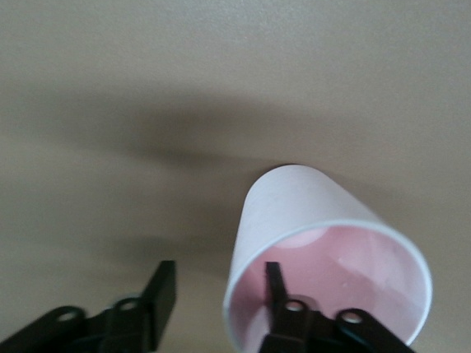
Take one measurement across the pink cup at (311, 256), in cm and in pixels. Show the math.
True size ≈ 7.4 cm
Edges: (232, 261), (418, 250)
Apparent size = √((418 - 232)² + (261 - 250)²) = 186 px
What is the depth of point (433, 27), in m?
0.17
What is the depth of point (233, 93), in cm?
17.0
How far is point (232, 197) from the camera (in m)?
0.19
